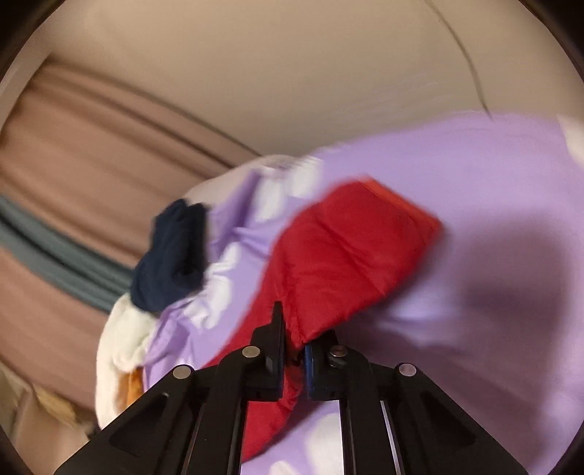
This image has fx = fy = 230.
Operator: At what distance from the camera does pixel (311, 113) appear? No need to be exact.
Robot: about 73 cm
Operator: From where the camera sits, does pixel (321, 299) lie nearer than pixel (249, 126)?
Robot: yes
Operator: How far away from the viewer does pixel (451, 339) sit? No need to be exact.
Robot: about 9 cm
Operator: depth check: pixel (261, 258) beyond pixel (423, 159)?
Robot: yes
